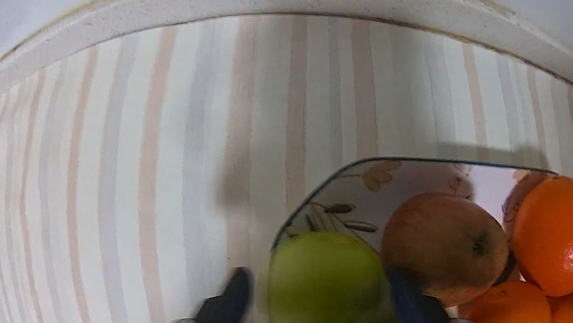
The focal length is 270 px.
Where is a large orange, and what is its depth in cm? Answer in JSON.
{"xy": [546, 263], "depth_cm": 12.3}
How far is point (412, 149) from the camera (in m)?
0.17
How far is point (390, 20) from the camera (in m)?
0.17
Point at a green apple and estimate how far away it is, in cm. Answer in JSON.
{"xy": [324, 277], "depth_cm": 11.1}
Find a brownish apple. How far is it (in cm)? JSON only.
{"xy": [445, 239], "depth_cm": 11.0}
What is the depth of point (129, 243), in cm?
15.0
